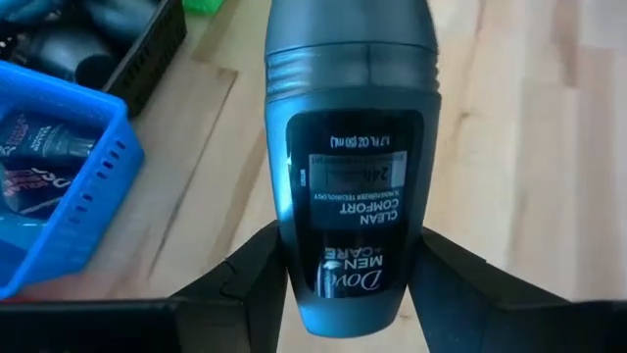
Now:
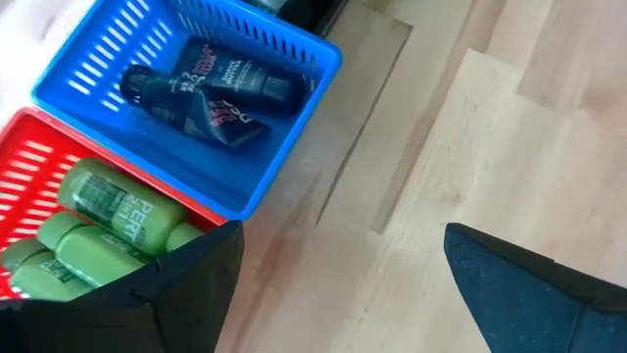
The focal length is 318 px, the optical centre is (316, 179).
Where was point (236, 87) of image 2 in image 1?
[43, 153]
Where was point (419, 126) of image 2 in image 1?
[250, 163]
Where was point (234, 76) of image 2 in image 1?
[41, 142]
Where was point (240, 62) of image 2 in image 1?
[49, 127]
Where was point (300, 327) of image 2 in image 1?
out of view
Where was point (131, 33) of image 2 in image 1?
out of view
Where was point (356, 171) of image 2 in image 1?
[187, 218]
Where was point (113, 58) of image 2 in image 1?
out of view
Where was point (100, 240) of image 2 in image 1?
out of view
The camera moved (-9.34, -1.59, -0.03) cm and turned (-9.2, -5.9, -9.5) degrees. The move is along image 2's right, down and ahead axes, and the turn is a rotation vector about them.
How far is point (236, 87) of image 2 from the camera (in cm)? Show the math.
Match in image 1: (43, 153)
Lens distortion: small
With the camera's turn undone = (43, 153) rotated by (9.2, 5.9, 9.5) degrees = (98, 64)
Disparity in x = 98 - 236 = -138 px
Pixels from centre = 98 - 316 = -218 px
Depth = (focal length * move right - pixels from centre * move ahead) / disparity = (318 * (-9.34) - (-218) * (-0.03)) / (-138) = (-2970.12 - 6.54) / (-138) = -2976.66 / (-138) = 21.6 cm
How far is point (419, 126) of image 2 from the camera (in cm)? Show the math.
Match in image 1: (250, 163)
Lens distortion: small
With the camera's turn undone = (250, 163) rotated by (9.2, 5.9, 9.5) degrees = (290, 104)
Disparity in x = 290 - 419 = -129 px
Pixels from centre = 290 - 316 = -26 px
Depth = (focal length * move right - pixels from centre * move ahead) / disparity = (318 * (-9.34) - (-26) * (-0.03)) / (-129) = (-2970.12 - 0.78) / (-129) = -2970.9 / (-129) = 23.0 cm
